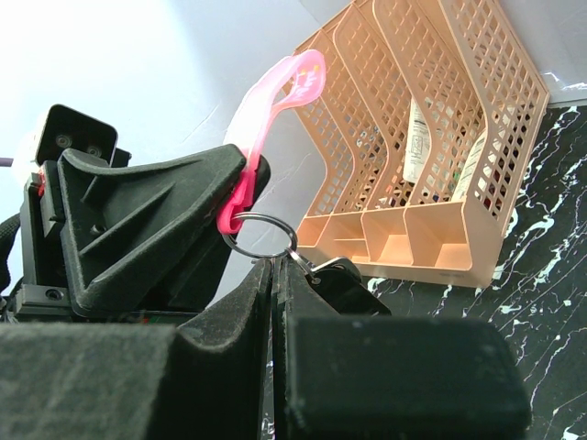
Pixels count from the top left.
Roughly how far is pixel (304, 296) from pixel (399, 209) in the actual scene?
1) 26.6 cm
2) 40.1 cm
2

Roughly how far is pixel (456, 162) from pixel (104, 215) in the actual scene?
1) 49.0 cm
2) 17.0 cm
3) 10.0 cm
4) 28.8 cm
1

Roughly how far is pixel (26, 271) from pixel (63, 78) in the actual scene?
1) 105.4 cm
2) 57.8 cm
2

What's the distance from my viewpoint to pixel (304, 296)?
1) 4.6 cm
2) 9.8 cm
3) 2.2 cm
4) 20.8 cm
2

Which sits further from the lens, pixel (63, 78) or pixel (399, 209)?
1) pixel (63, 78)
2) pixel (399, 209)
1

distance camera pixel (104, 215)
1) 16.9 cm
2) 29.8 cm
1

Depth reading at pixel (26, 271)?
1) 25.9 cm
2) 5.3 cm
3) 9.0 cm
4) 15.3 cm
4

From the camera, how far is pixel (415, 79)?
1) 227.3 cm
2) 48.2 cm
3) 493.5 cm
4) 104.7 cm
2

